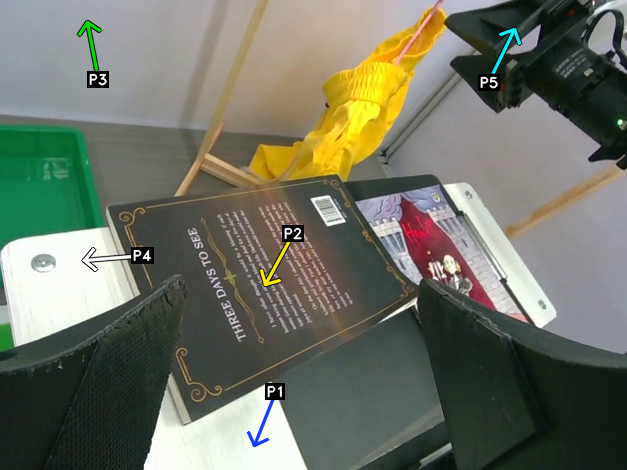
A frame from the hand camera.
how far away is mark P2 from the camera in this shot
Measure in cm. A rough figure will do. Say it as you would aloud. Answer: twenty-seven centimetres
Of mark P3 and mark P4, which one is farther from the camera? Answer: mark P3
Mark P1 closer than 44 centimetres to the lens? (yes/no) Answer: yes
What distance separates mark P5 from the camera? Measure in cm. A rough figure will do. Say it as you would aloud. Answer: thirty-six centimetres
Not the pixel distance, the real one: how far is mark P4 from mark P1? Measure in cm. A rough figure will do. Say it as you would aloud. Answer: fifteen centimetres
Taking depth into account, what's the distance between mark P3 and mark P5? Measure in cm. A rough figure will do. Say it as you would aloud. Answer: fifty-eight centimetres
